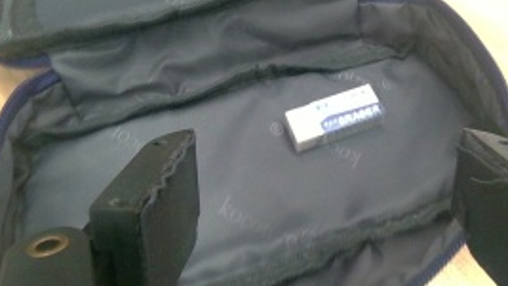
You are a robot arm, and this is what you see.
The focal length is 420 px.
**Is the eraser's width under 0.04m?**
Yes.

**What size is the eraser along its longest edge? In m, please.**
Roughly 0.044m at its longest.

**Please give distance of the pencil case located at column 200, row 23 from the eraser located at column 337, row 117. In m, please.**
Somewhere around 0.081m.

